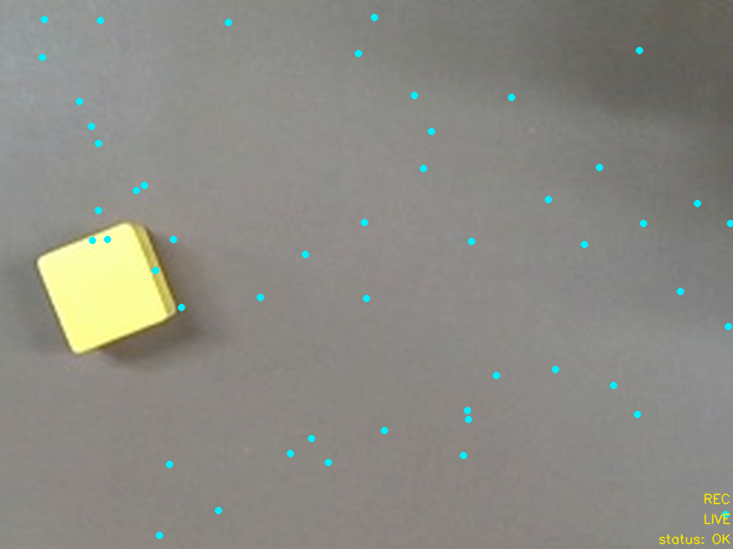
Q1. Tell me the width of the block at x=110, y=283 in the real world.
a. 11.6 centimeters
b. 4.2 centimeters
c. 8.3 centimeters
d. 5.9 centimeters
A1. d. 5.9 centimeters

